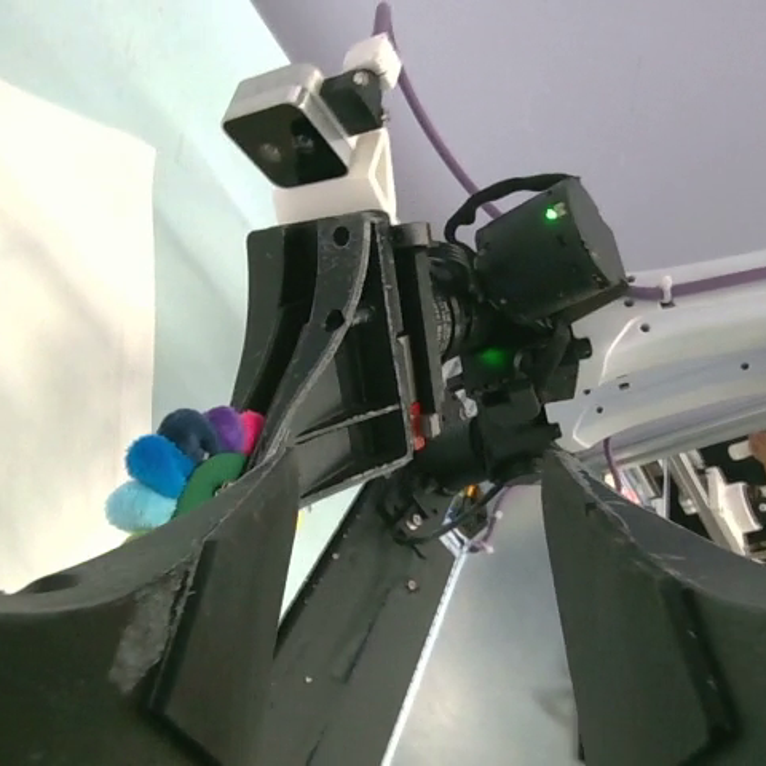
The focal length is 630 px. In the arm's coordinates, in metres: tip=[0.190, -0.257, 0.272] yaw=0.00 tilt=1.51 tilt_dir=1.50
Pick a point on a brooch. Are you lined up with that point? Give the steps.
Brooch: pixel (182, 463)
Going straight down, the gripper lands at: (2, 632)
Gap right in the picture ≈ -0.022 m, after correcting for the viewing angle (in raw pixels, the point is right of the landing spot)
Gap up in the picture ≈ 0.017 m
Picture right, in the arm's axes = (cos(yaw), sin(yaw)) = (cos(0.00), sin(0.00)) = (1.000, 0.000)
Picture up, in the arm's axes = (-sin(yaw), cos(yaw)) = (0.000, 1.000)
Move = gap right × picture right + gap up × picture up = -0.022 × (1.000, 0.000) + 0.017 × (0.000, 1.000) = (-0.022, 0.017) m
Target = tip + move = (0.190, -0.257) + (-0.022, 0.017) = (0.168, -0.240) m
Length of the move = √((-0.022)² + 0.017²) = 0.028 m
Lined up (within 0.02 m)? 0.028 ≥ 0.02, so no
